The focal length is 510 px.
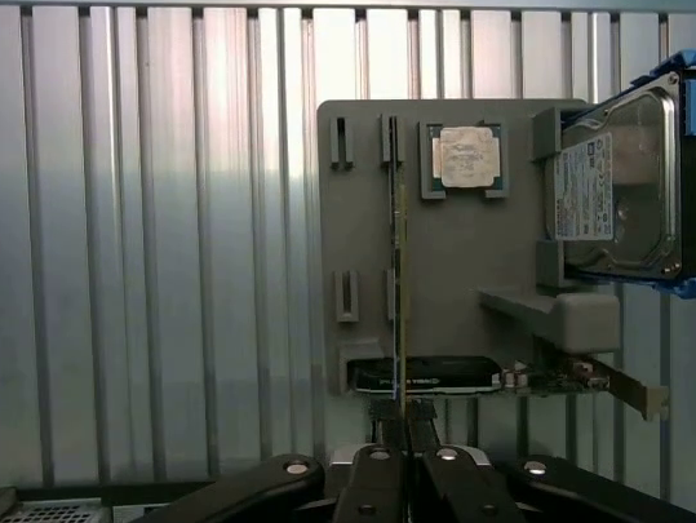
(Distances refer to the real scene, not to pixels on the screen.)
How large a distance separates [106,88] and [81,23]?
0.166 ft

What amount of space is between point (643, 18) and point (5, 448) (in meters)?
0.581

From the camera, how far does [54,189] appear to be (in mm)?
373

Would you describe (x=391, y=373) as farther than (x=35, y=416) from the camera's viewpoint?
No

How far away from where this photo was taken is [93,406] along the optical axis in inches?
14.86

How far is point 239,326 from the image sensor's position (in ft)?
1.248

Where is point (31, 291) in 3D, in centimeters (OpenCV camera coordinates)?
(-22.8, 2.1, 37.4)

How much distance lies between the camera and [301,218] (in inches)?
14.98

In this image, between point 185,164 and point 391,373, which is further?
point 185,164

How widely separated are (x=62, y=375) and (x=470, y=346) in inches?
11.82

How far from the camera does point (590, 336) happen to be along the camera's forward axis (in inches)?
9.55

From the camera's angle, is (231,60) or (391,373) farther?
(231,60)

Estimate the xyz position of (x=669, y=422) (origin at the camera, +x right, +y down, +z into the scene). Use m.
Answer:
(0.260, 0.131, 0.397)

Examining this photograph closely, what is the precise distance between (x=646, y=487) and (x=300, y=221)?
349 millimetres

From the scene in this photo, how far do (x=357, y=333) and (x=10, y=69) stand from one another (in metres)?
0.313

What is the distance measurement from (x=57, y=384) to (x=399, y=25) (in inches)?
14.43

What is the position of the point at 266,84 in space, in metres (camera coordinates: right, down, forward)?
(-0.060, -0.131, 0.378)

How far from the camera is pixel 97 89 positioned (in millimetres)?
373

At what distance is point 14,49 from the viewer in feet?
1.216

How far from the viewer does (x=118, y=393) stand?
378 mm

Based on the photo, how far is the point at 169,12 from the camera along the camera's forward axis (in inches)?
14.73
